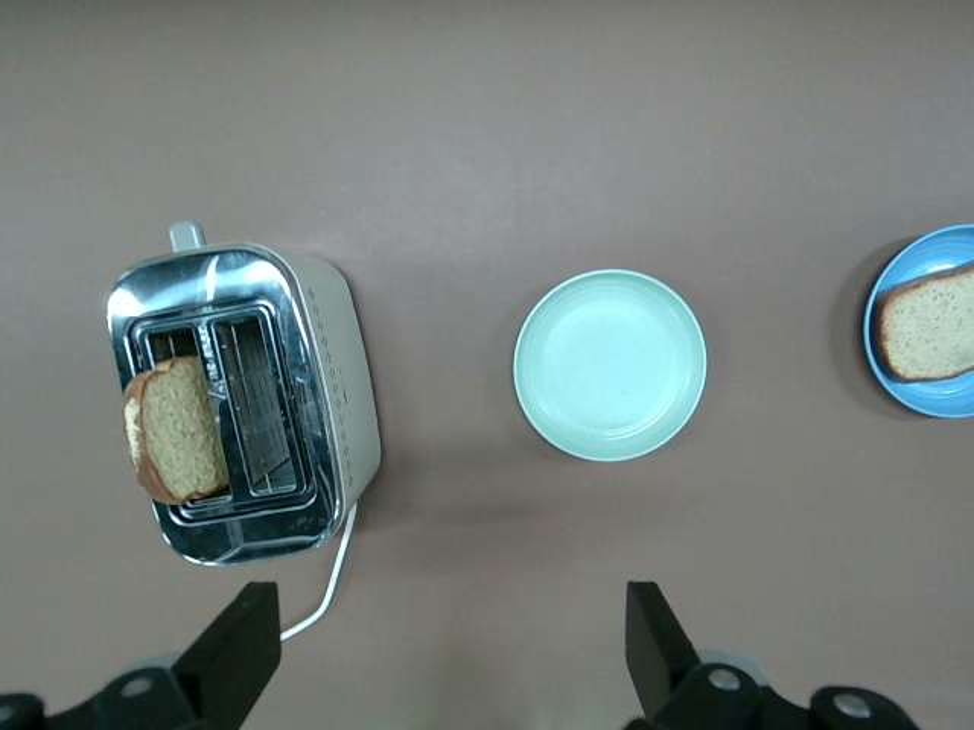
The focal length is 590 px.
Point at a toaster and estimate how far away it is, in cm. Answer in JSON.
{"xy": [268, 320], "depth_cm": 44.2}
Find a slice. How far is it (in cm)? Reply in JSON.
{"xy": [171, 429], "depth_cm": 43.0}
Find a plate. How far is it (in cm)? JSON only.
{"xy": [611, 353], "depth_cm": 62.2}
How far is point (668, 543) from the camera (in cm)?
65.5
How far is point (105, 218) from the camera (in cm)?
61.1
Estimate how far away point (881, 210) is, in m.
0.60
